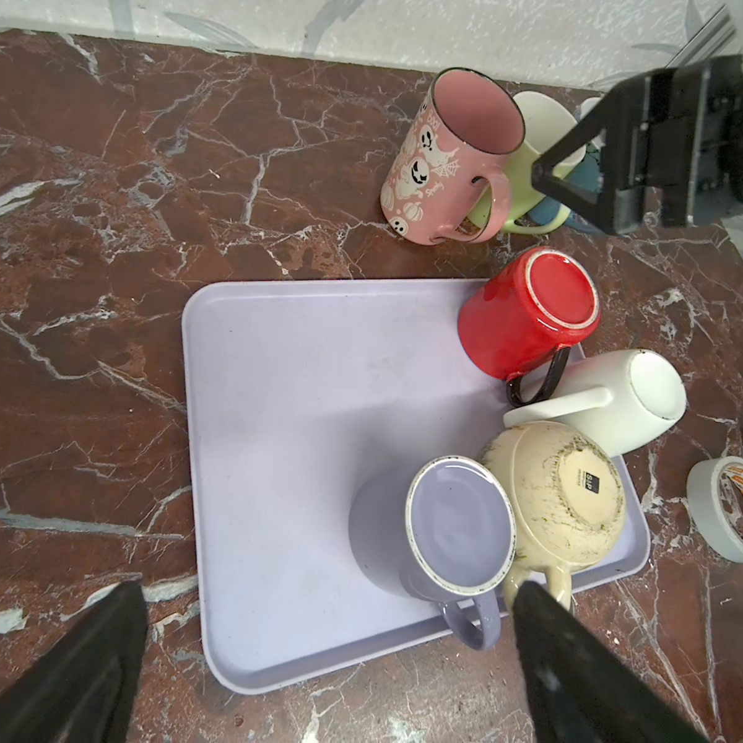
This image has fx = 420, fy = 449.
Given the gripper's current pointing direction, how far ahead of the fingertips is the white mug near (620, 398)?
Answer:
19.8 centimetres.
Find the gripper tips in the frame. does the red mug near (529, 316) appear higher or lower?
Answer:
Higher.
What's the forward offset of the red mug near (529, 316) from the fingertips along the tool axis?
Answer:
24.7 centimetres.
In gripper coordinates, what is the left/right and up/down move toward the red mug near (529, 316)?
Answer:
Right 15.6 centimetres, down 2.3 centimetres.
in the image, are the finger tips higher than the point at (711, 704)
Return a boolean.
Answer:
True.
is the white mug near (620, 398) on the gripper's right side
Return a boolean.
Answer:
True
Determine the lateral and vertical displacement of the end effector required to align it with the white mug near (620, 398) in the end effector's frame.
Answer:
Right 21.0 centimetres, down 6.5 centimetres.
